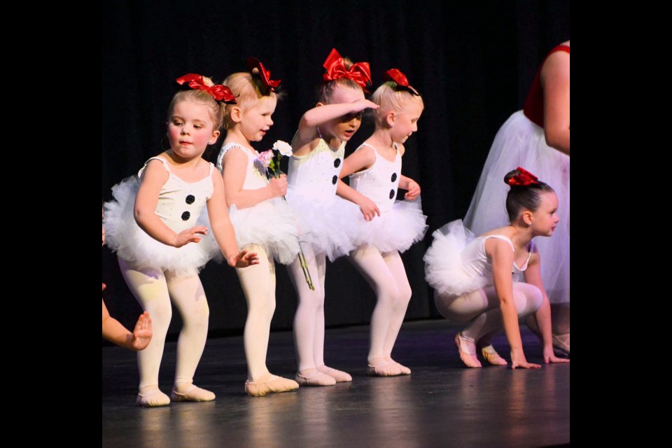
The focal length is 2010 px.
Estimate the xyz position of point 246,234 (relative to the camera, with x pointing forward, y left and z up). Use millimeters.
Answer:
(7082, 315, -36)

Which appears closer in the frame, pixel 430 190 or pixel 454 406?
pixel 454 406

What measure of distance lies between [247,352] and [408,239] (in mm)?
1505

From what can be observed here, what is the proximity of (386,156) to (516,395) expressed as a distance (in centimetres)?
212

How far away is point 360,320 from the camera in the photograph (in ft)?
43.8

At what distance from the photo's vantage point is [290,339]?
457 inches

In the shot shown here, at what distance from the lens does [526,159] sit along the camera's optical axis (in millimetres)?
8469

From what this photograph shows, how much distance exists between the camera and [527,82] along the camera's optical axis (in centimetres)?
1355

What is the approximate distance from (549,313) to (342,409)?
256cm

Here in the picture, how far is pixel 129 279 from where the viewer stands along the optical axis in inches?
265

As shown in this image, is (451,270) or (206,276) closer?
(451,270)

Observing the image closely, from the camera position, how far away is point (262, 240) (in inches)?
280

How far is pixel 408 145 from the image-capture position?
13.5 m

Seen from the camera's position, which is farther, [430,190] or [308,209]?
[430,190]

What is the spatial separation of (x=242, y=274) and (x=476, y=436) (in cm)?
217

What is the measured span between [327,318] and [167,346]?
1899 millimetres

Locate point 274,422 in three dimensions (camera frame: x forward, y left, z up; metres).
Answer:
(5.80, 0.18, -0.57)

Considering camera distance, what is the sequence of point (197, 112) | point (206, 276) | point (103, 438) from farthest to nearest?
point (206, 276), point (197, 112), point (103, 438)

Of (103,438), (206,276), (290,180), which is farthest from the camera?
(206,276)

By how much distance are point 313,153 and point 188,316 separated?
4.28 ft

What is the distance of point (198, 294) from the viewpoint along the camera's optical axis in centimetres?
686

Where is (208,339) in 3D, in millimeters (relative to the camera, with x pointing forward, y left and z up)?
(11711, 745, -676)

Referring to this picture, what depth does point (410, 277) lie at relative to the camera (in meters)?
13.8
